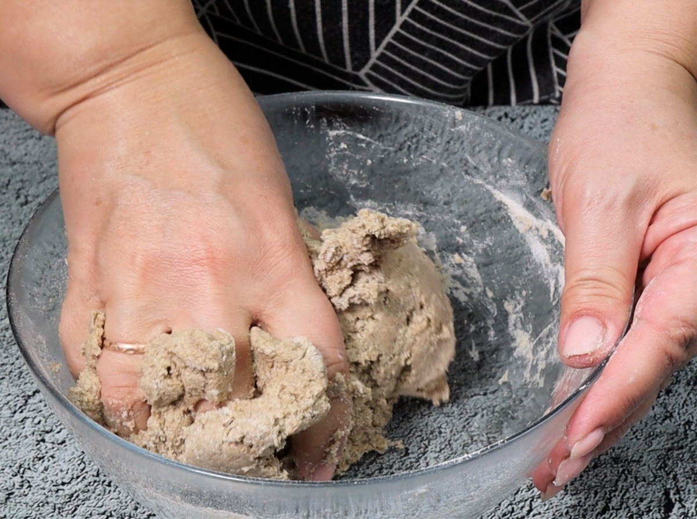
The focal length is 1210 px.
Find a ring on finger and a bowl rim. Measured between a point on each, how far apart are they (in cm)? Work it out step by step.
Ring on finger: at (124, 347), depth ≈ 42.9 cm
Bowl rim: at (257, 479), depth ≈ 37.7 cm
Offset across the image ≈ 6.3 cm
Depth offset = 42.9 − 37.7 = 5.2 cm
Total distance = √(offset across the image² + depth offset²) = √(6.3² + 5.2²) = 8.2 cm
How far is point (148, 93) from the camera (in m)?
0.461
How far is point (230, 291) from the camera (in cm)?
43.2
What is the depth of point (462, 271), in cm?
55.4
